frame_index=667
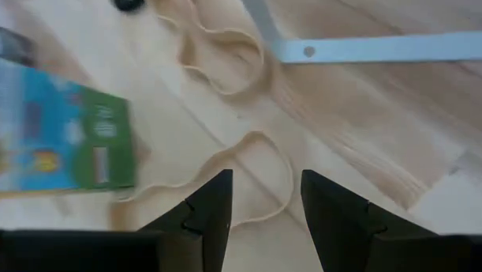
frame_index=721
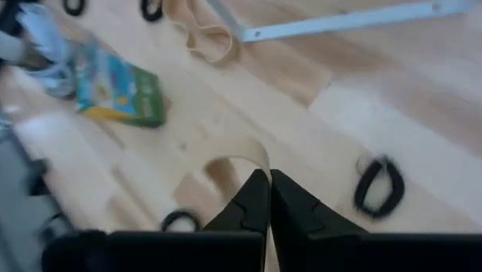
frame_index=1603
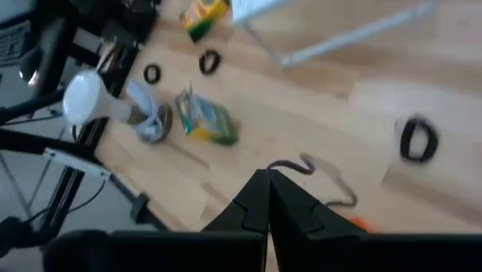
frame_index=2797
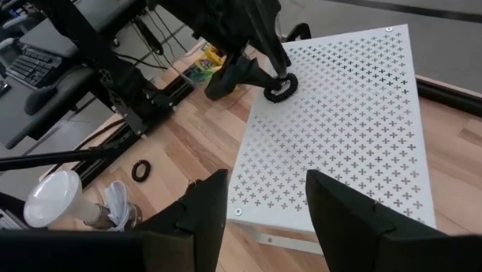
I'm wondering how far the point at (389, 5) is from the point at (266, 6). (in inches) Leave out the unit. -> 85.8
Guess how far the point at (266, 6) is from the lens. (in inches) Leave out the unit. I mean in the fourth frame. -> 11.8
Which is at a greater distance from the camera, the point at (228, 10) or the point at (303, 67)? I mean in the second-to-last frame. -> point at (228, 10)
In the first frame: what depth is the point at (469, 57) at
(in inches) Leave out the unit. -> 5.2
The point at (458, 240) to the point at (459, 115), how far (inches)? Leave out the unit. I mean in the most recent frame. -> 19.5
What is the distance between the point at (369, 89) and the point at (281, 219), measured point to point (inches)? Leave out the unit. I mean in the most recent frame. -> 8.1
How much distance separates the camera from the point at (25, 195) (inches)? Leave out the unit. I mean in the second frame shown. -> 16.6
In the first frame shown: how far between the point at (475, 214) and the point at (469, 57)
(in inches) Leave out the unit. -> 3.1
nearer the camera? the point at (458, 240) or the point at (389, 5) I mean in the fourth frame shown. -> point at (458, 240)
